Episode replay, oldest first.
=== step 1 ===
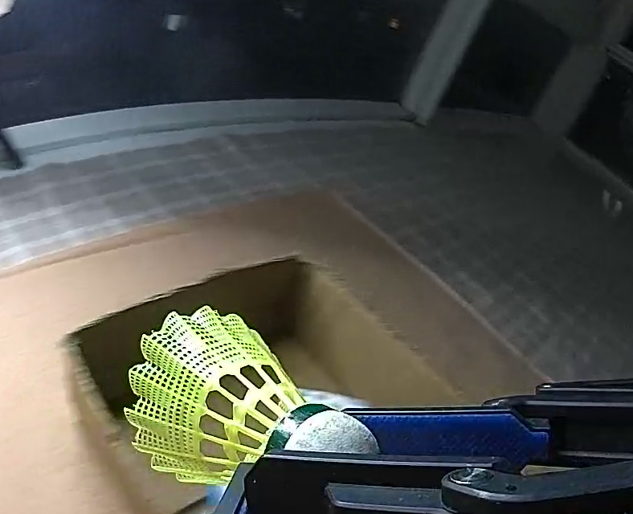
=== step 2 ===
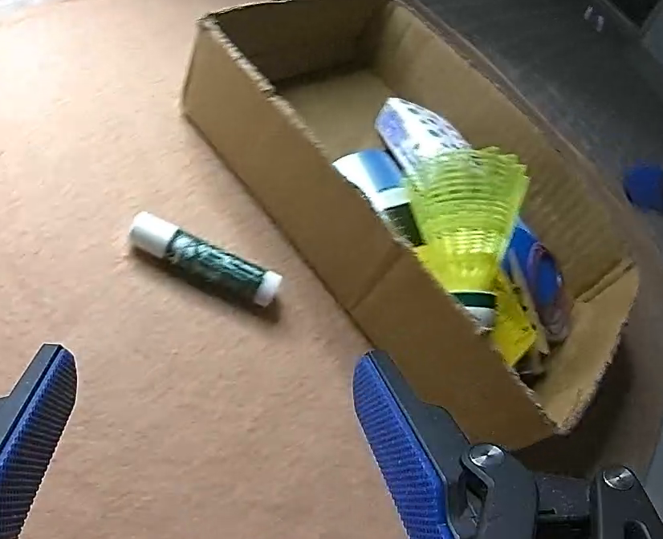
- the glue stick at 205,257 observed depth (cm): 21
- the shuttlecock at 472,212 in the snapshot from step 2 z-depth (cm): 21
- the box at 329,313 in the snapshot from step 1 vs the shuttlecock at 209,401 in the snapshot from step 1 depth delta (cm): 19
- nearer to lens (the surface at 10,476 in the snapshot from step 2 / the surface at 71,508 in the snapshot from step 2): surface at 10,476 in the snapshot from step 2
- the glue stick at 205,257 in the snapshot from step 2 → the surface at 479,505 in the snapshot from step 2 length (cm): 16
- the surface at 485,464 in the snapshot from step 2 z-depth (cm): 8
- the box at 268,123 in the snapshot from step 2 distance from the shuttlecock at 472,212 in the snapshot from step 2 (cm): 10
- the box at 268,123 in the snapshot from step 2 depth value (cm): 21
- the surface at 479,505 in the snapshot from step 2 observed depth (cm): 8
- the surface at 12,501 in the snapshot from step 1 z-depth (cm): 20
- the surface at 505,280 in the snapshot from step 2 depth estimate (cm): 25
